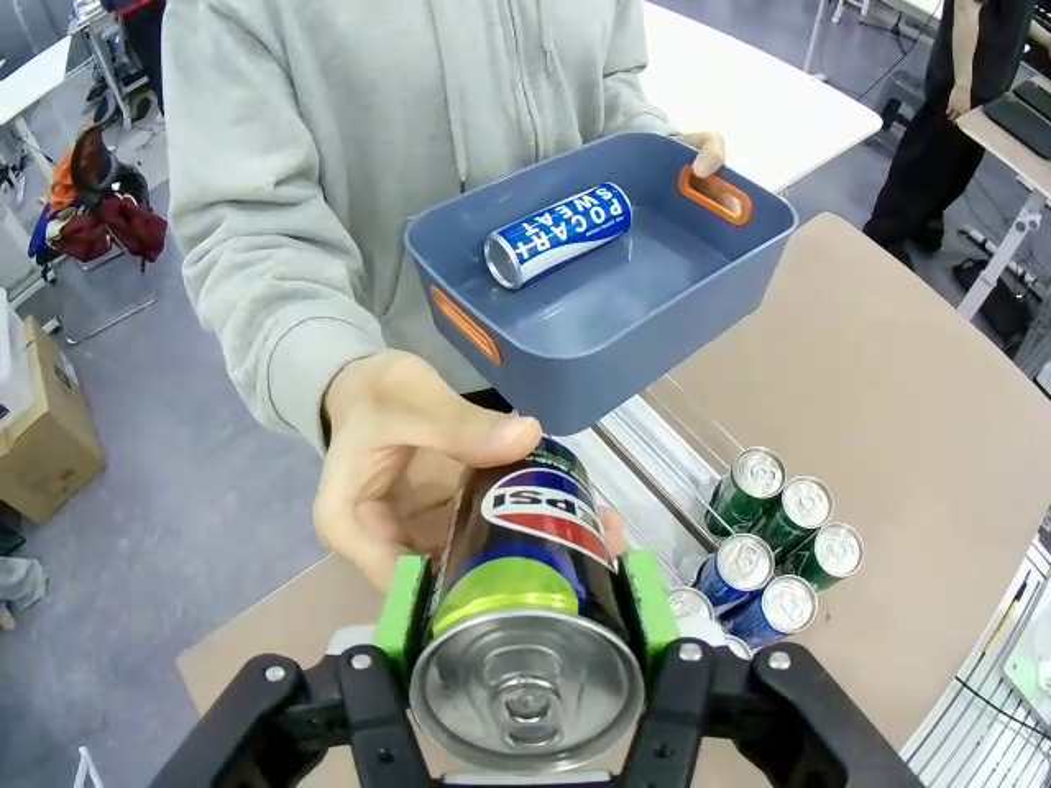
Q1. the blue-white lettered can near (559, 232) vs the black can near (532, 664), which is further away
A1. blue-white lettered can

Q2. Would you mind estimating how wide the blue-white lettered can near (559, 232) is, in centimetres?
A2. 5.1

